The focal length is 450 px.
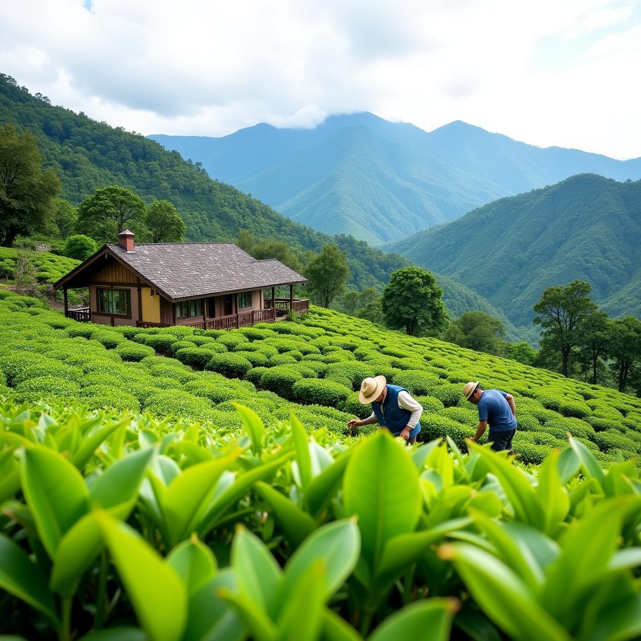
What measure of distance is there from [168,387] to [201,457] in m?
10.1

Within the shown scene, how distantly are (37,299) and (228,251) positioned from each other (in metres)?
10.8

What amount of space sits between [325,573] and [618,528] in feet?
2.11

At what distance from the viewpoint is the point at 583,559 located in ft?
3.13

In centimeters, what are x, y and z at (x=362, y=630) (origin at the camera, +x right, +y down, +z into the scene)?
(11, 81, 118)

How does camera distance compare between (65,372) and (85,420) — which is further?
(65,372)

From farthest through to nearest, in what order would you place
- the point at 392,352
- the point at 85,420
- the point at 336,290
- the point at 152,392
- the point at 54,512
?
the point at 336,290 > the point at 392,352 > the point at 152,392 > the point at 85,420 > the point at 54,512

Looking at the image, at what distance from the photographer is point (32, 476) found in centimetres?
114

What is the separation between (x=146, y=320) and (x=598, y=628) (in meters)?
21.4

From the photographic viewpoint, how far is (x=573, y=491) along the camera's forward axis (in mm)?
1781

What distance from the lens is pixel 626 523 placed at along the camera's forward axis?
1478 millimetres

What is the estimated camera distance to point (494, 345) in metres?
48.4

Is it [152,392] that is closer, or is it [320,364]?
[152,392]

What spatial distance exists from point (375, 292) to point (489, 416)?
57.5 m

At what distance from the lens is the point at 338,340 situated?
21125 millimetres

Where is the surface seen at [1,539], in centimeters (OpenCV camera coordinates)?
(-78, 54, 112)

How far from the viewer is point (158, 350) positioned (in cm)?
1712

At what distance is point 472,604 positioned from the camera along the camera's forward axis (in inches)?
49.3

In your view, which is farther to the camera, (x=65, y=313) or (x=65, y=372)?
(x=65, y=313)

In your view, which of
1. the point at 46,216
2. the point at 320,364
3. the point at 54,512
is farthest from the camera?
the point at 46,216

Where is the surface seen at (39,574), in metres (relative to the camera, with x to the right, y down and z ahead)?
(-0.69, 0.62, 1.11)

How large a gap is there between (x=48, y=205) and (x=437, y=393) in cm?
3798

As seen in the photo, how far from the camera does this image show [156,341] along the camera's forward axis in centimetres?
1695
